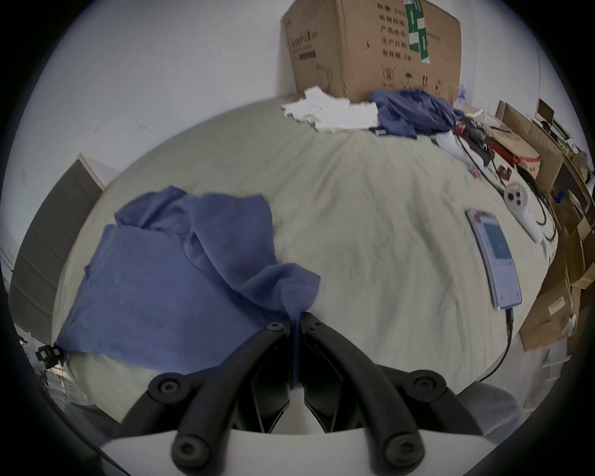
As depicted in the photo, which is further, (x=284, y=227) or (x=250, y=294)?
(x=284, y=227)

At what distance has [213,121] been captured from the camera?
2.190ft

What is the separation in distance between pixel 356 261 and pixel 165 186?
45.6 cm

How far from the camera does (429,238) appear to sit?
17.1 cm

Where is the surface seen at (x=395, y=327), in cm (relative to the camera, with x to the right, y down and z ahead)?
(8.7, 7.9, 12.8)

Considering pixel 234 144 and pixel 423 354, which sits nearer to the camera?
pixel 423 354

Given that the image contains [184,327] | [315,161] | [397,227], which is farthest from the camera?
[315,161]

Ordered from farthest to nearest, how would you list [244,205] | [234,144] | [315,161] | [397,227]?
[234,144]
[315,161]
[244,205]
[397,227]

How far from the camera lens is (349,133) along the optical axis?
0.34 m

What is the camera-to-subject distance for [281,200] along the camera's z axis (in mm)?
238

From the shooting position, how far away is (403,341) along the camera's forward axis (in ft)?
0.39

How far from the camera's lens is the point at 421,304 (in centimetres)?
13.3

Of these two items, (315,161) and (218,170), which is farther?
(218,170)

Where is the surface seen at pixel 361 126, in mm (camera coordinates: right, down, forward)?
(147, -258, 338)

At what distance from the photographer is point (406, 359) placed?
0.11m

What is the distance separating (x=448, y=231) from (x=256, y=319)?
0.806 ft

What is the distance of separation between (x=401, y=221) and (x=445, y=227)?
66 millimetres

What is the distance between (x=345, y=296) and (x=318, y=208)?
0.11 m

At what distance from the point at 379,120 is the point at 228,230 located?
16.07 inches

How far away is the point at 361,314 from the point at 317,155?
0.874ft

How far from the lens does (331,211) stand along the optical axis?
0.21 metres

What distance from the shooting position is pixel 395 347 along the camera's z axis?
4.65 inches

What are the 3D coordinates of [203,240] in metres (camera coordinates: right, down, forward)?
(-0.108, 0.003, 0.183)
